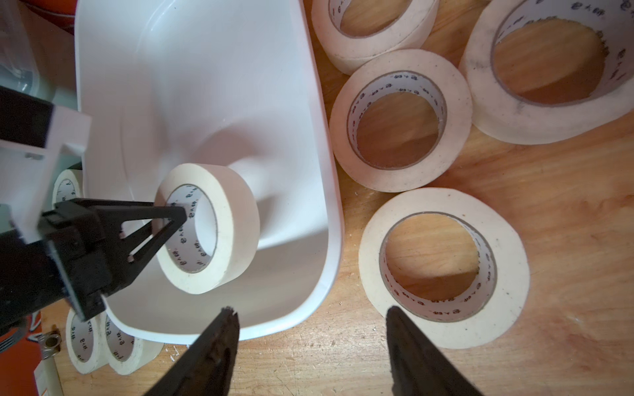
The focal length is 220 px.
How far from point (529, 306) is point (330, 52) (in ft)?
0.879

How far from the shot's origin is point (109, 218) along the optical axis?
19.5cm

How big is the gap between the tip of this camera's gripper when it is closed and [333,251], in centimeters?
5.9

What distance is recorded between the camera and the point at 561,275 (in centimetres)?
17.2

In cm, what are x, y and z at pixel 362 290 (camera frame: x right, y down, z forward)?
(5.4, 9.4, 23.2)

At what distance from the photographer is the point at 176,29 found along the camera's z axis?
0.362m

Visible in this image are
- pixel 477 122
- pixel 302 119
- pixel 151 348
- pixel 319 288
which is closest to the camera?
pixel 319 288

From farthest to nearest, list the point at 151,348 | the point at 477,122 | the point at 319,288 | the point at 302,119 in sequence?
1. the point at 151,348
2. the point at 302,119
3. the point at 477,122
4. the point at 319,288

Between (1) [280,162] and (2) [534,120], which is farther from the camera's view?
(1) [280,162]

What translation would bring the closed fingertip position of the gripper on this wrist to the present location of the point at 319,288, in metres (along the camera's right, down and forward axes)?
(0.006, 0.010, 0.057)

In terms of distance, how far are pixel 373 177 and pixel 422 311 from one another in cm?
11.3

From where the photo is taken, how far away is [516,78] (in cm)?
18.7

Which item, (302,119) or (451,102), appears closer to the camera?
(451,102)

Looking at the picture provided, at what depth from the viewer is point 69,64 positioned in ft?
1.294

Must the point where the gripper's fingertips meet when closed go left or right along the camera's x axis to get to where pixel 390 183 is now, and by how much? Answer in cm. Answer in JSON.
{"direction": "right", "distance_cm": 6.8}

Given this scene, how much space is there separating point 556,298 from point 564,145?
0.112m

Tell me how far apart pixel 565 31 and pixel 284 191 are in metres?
0.276

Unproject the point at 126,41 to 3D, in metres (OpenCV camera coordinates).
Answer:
(-0.322, -0.248, 0.387)

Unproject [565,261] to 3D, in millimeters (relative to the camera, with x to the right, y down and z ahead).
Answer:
(197, 49, 171)

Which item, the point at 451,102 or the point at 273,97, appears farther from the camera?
the point at 273,97

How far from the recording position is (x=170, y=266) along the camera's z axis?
0.744ft

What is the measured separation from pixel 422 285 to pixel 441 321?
4.0 centimetres

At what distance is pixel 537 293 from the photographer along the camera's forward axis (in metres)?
0.178

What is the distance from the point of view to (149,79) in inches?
15.22

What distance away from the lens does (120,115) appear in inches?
14.11

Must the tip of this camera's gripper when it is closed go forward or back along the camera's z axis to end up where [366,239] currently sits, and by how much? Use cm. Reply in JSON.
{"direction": "forward", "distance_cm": 10.3}
